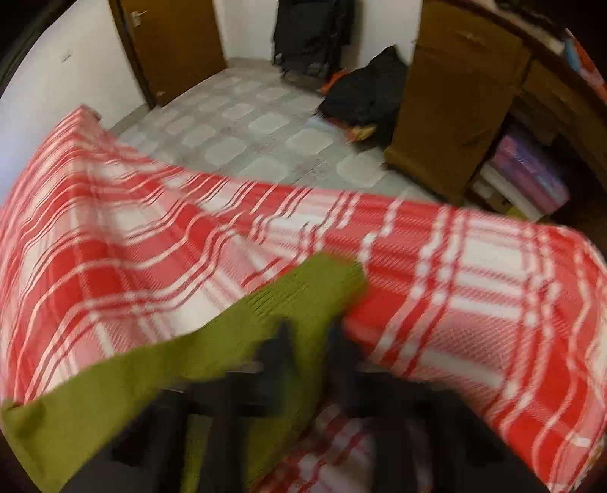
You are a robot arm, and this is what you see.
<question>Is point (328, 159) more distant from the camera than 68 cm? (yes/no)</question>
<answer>Yes.</answer>
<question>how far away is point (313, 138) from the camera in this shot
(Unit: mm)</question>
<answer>That's 934 mm.</answer>
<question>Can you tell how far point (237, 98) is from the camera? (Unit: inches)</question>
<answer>About 47.1 in from the camera.</answer>
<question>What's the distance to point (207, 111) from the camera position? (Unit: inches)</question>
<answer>45.4 in from the camera.</answer>
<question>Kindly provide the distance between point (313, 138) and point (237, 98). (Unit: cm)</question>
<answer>roughly 74.2 cm</answer>
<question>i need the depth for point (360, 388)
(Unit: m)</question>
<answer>I'd estimate 0.065 m.</answer>
